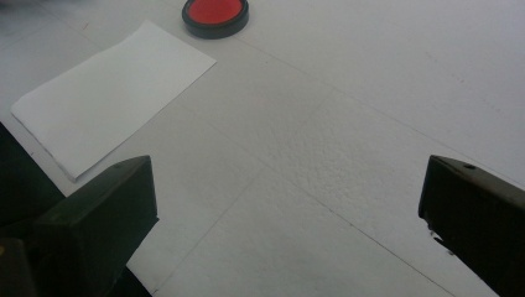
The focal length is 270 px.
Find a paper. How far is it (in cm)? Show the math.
Location: (112, 93)
Edge pixels: (45, 149), (167, 33)
Apparent size = √((167 − 45)² + (149 − 33)²) = 168 px
Real size ≈ 15.4 cm
Depth = focal length × real size ÷ apparent size = 270 × 15.4 ÷ 168 = 24.8 cm
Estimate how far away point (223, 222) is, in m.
0.177
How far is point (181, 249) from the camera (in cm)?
17.0
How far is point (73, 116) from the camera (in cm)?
22.8
